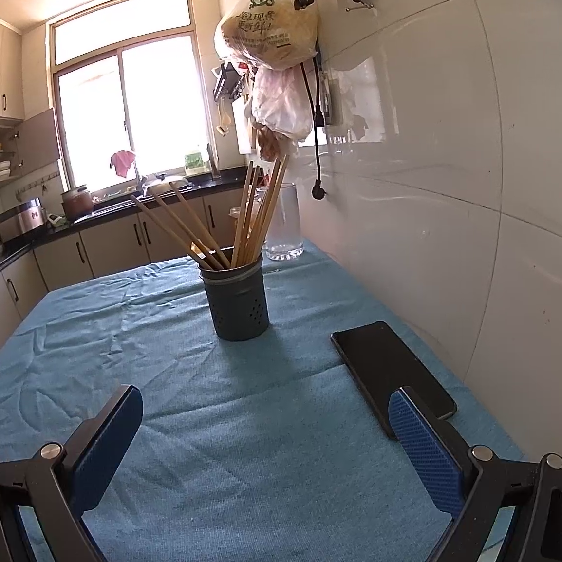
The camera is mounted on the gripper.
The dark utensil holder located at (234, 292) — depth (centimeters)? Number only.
35.0

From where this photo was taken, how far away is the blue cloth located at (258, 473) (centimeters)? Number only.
21.4

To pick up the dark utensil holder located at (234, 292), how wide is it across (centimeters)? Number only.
7.2

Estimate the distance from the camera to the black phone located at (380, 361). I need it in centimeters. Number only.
29.7

